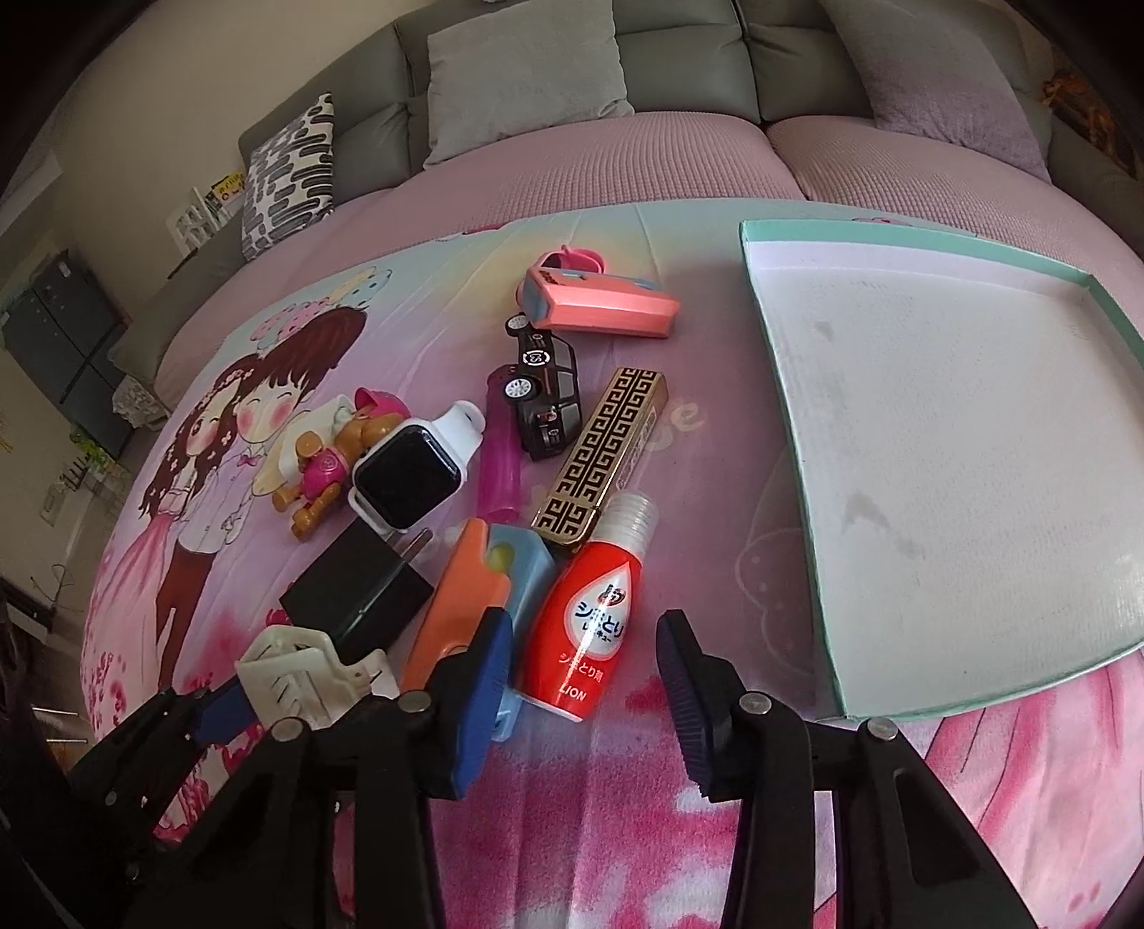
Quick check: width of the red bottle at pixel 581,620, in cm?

~2.4 cm

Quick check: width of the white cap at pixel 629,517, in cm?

~1.8 cm

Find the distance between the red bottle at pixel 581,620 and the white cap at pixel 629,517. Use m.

~0.038 m

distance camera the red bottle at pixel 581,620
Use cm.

~12.0 cm

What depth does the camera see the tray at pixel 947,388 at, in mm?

~138 mm

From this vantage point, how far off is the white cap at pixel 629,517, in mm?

~140 mm

